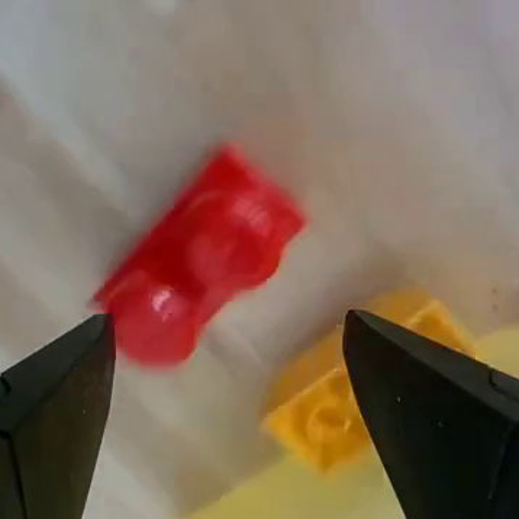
(1) What distance separates the red block from the camera in mm? Reply in plain English.
Solution: I'd say 131 mm.
(2) Before I go further, how long is the red block in mm? Reply in plain English.
Solution: It comes to about 69 mm.
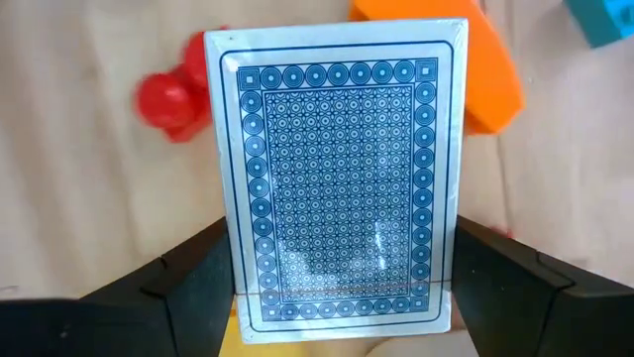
(3) What distance separates the red block from the camera in mm? Reply in plain English.
Solution: I'd say 153 mm.
